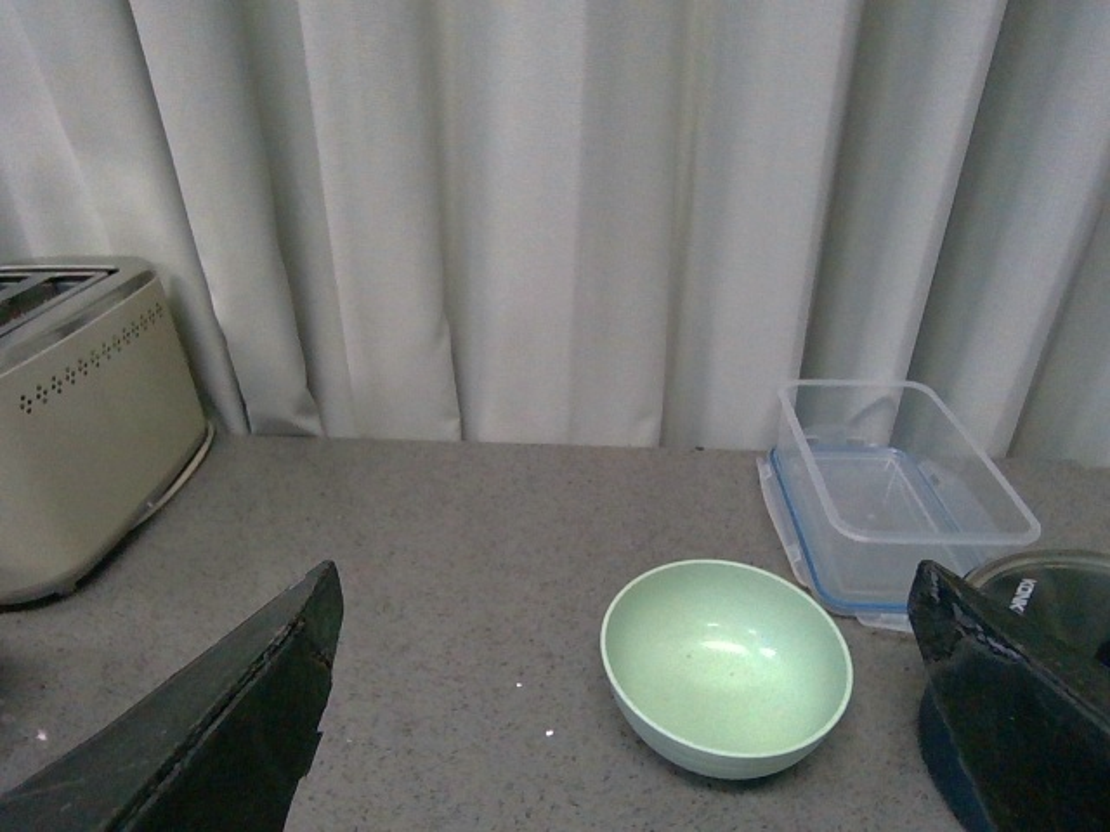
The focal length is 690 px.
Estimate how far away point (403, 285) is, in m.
0.59
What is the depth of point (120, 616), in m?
0.48
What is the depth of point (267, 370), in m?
0.64
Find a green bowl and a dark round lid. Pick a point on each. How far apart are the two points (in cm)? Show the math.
Green bowl: at (725, 663), depth ≈ 42.9 cm
Dark round lid: at (1058, 588), depth ≈ 39.0 cm
Gap across the image ≈ 19.0 cm
Depth gap = 42.9 - 39.0 = 3.9 cm
Total distance = √(gap across the image² + depth gap²) = √(19.0² + 3.9²) = 19.4 cm
